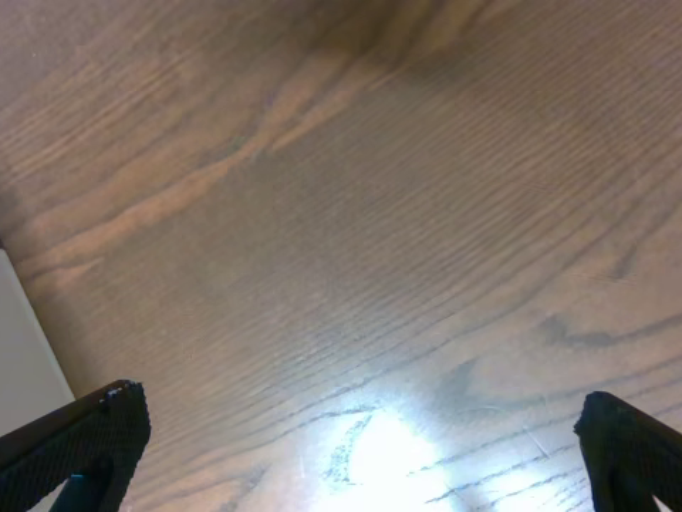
The distance from the camera to point x=300, y=370 is 312 millimetres.
The distance from the camera to point x=330, y=117 comes out to 299 millimetres.
A string stretched from point x=264, y=206 to point x=365, y=394 would measure 142 millimetres.
Point x=658, y=164 is at a depth of 270 millimetres.
